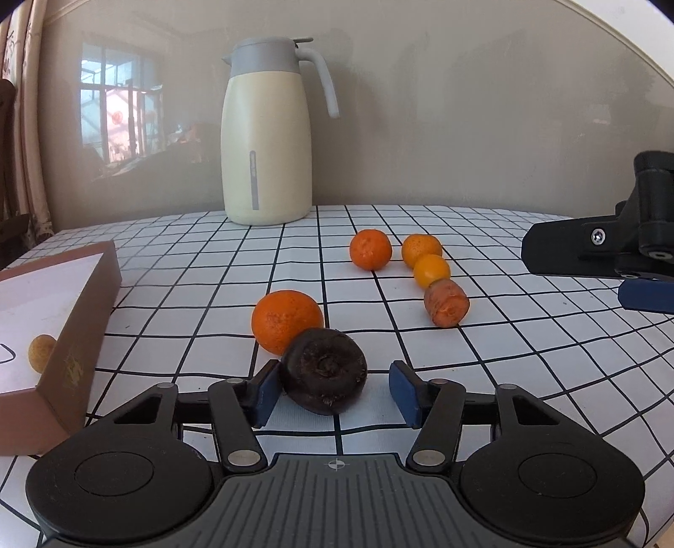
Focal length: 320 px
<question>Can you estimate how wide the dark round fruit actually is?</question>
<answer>~4.1 centimeters.</answer>
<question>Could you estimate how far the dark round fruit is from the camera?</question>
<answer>~14.2 centimeters.</answer>
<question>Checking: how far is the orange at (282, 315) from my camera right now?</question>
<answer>~16.6 centimeters.</answer>
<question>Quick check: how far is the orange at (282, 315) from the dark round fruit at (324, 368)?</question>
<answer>~4.0 centimeters.</answer>
